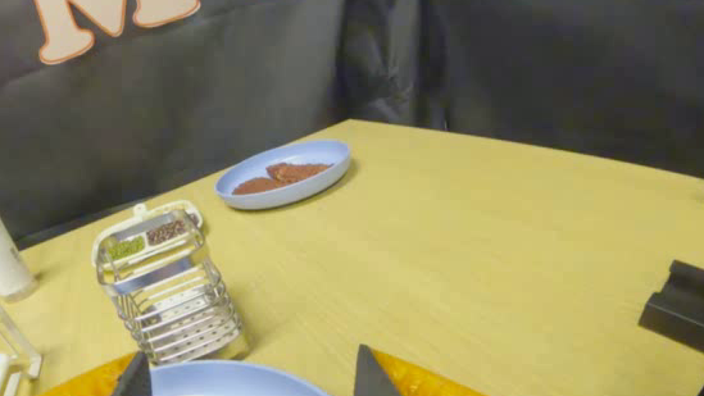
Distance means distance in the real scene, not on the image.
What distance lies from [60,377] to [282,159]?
1.643 feet

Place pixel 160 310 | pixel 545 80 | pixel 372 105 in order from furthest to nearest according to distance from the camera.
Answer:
pixel 372 105 → pixel 545 80 → pixel 160 310

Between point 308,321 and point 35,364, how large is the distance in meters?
0.252

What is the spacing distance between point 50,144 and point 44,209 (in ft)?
0.556

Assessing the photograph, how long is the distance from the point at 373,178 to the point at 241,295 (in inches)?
10.35

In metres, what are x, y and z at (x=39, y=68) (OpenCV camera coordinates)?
(-0.619, -0.314, 0.642)

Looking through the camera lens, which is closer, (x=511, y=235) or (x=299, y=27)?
(x=511, y=235)

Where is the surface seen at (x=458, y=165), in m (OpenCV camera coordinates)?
(0.138, -0.046, 0.527)

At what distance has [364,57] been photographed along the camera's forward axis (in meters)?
0.950

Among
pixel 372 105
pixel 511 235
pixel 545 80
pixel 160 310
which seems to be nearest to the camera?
pixel 160 310

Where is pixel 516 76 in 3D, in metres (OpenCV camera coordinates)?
(0.404, -0.321, 0.909)

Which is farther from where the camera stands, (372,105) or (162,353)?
(372,105)

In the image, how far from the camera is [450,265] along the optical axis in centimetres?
32.9

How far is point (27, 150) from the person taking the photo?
0.677 metres

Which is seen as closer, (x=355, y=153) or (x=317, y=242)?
(x=317, y=242)

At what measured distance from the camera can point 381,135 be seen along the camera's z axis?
750 mm

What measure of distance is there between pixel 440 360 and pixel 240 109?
0.776 m

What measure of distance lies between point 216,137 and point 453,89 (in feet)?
2.110

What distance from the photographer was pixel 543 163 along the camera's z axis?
1.526ft

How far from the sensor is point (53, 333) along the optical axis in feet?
1.077

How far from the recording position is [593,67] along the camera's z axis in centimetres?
72.6

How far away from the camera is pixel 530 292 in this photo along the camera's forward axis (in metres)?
0.269

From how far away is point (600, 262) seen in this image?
270mm
